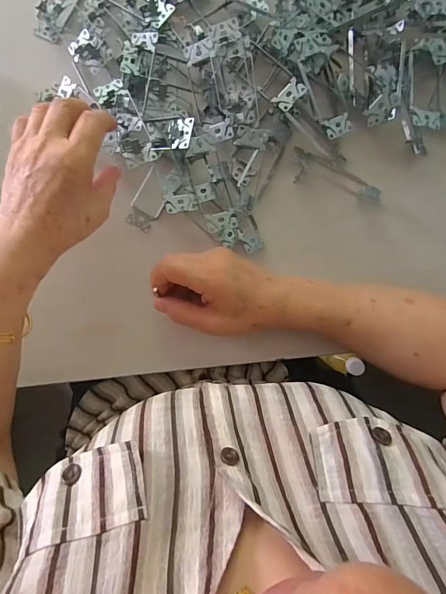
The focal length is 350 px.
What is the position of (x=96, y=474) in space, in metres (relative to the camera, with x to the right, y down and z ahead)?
(-0.085, 0.115, 0.244)

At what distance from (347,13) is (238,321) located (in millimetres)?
357

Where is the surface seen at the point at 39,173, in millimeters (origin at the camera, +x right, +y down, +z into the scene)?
(-147, -99, 259)

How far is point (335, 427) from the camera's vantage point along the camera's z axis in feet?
0.899

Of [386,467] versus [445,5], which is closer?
[386,467]

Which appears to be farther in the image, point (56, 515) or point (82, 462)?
point (82, 462)

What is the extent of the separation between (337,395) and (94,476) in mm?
192

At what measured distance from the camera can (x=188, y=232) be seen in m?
0.384

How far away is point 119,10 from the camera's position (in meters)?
0.363

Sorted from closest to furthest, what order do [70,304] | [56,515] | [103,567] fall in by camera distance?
[103,567] < [56,515] < [70,304]

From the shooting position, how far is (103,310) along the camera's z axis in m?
0.435

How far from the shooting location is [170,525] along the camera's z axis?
228 millimetres

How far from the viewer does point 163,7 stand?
353 mm

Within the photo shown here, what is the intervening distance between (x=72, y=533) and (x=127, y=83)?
15.74 inches

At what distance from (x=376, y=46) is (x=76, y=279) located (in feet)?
1.442

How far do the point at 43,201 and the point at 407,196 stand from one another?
37.6 cm

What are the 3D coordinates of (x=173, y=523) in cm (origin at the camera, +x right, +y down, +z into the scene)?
(-3.2, 13.4, 22.9)

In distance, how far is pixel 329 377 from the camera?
52.8cm

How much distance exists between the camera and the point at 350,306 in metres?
0.353

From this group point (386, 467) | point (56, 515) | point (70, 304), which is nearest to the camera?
point (56, 515)

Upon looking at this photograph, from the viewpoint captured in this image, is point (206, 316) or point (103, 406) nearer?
point (206, 316)

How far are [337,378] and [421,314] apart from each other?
19.7 centimetres

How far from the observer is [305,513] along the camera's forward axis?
241 millimetres
